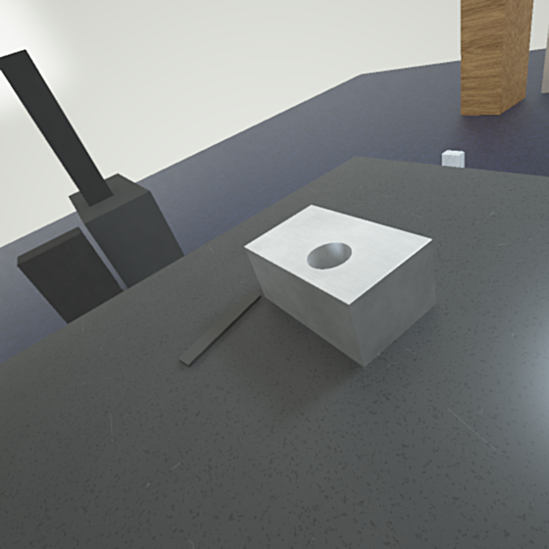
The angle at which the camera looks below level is 33 degrees.
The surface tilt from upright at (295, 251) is 90 degrees.
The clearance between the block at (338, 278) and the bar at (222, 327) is 4 mm.
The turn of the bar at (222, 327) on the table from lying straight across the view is 50 degrees.
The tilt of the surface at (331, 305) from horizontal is 90 degrees.
